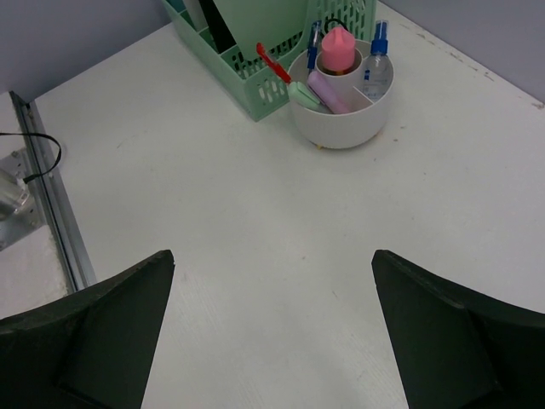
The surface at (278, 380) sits 38.9 centimeters from the camera.
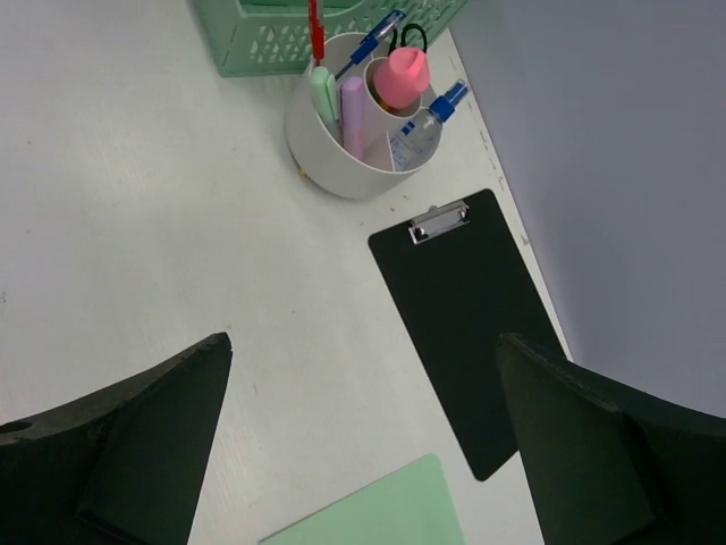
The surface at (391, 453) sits 45.7 centimeters from the camera.
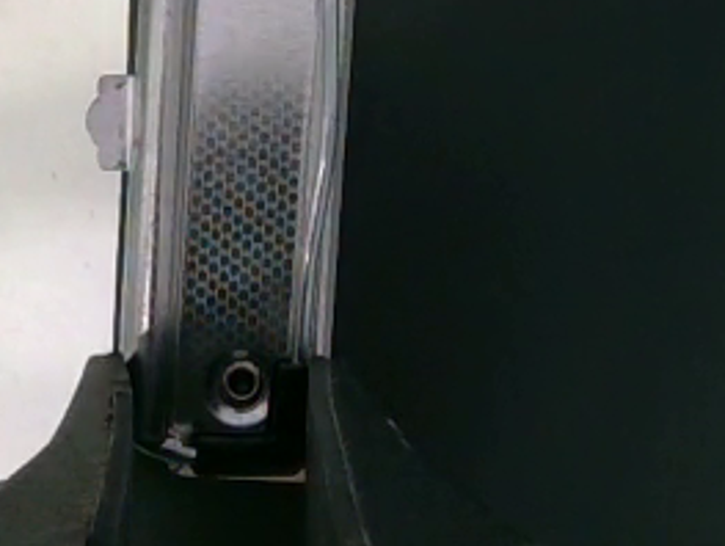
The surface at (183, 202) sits 14.1 centimeters from the camera.
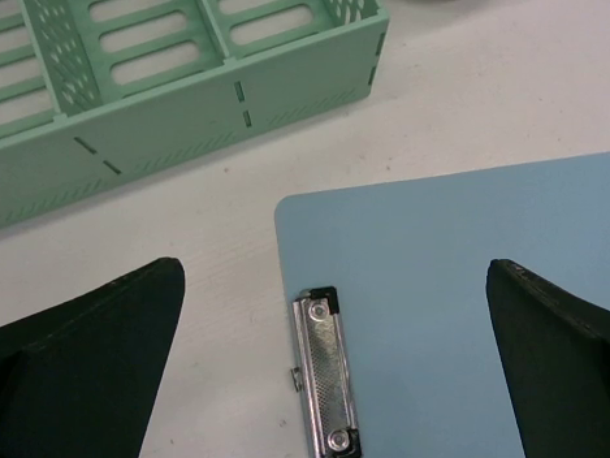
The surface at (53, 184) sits 28.4 centimeters from the camera.
